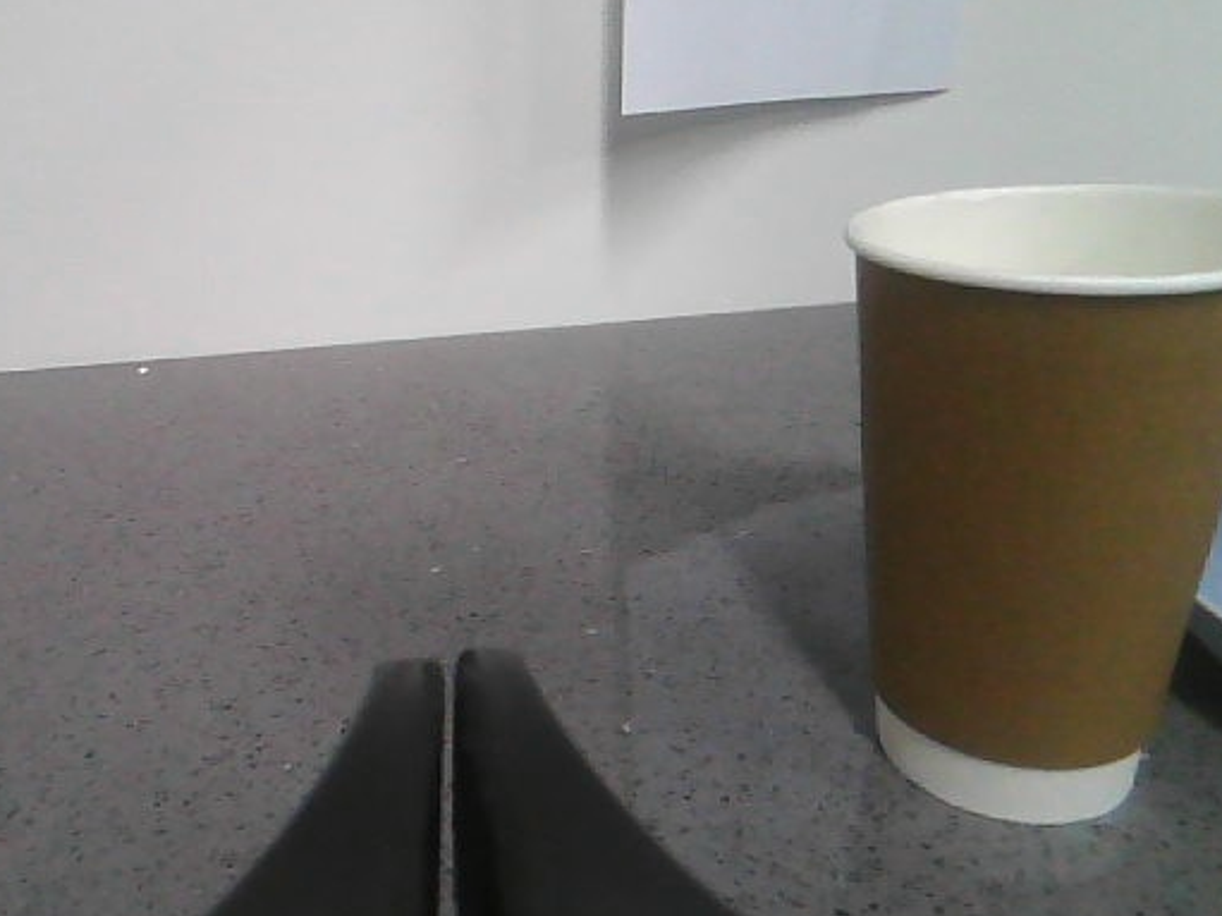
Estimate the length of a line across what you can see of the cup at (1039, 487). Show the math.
Real span ≈ 15.1 cm
Opposite edges: (1039, 187), (1039, 823)
Span in the image = 823 - 187 = 636 px
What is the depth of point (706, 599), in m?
0.360
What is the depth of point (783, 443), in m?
0.472
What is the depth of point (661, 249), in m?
0.650
